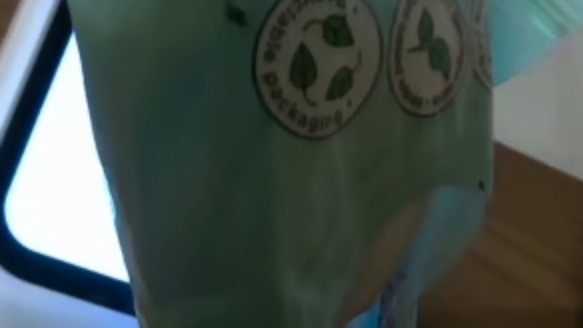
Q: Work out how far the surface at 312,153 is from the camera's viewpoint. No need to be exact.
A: 7cm
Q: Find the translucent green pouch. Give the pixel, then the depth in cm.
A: 290,161, 7cm
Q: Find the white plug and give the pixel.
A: no white plug in this image
